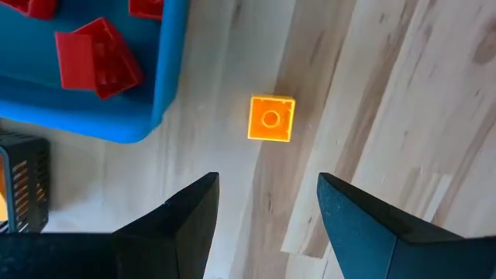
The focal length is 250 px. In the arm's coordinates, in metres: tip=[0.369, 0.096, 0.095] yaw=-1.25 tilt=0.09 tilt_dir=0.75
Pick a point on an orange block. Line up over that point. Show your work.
Orange block: pixel (270, 118)
Where the gripper would land: (267, 136)
Offset right in the image ≈ 0.002 m
Offset up in the image ≈ 0.013 m
Image right, in the arm's axes = (cos(yaw), sin(yaw)) = (cos(-1.25), sin(-1.25)) = (0.315, -0.949)
Image up, in the arm's axes = (-sin(yaw), cos(yaw)) = (0.949, 0.315)
Move = offset right × image right + offset up × image up = 0.002 × (0.315, -0.949) + 0.013 × (0.949, 0.315) = (0.013, 0.002) m
Target = tip + move = (0.369, 0.096) + (0.013, 0.002) = (0.382, 0.098) m
Distance to move = √(0.013² + 0.002²) = 0.013 m
Lined up to begin with (within 0.02 m)? 0.013 < 0.02, so yes
